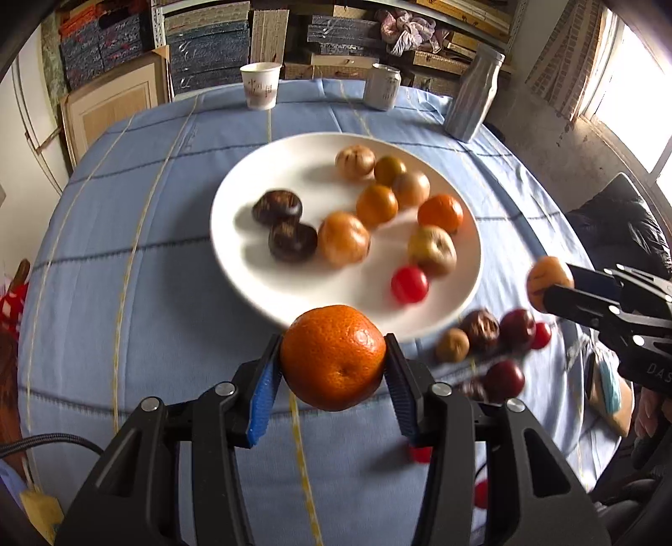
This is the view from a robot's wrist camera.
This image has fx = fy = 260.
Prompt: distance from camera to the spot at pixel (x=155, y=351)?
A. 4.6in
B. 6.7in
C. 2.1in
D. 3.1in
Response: B

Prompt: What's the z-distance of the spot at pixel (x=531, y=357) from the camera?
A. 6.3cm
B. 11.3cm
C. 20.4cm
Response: C

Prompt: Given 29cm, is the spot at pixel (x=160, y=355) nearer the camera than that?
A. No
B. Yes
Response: B

